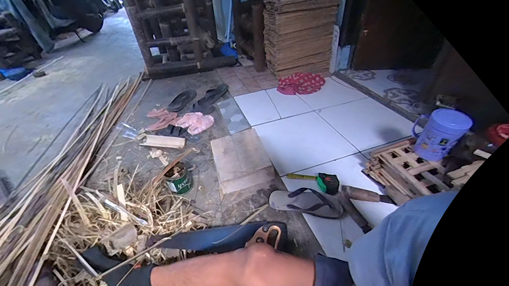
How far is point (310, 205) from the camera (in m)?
0.771
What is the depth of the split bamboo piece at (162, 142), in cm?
119.7
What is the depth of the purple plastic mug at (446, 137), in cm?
74.3
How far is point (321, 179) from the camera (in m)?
0.844
